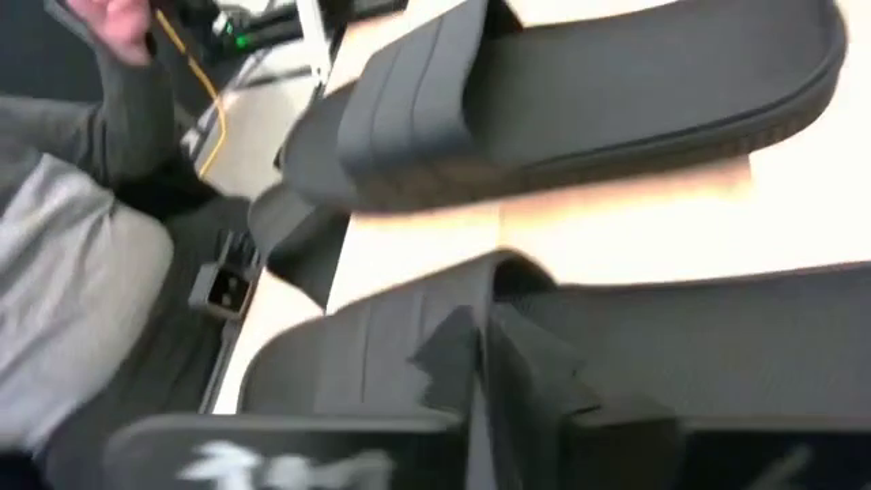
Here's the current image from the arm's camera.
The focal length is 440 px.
| shift to point the gripper at the textured footbed seen at column 655, row 89 | 7.7 centimetres right / 5.3 centimetres up |
| axial distance tip to the textured footbed seen at column 655, row 89 | 9.2 centimetres |
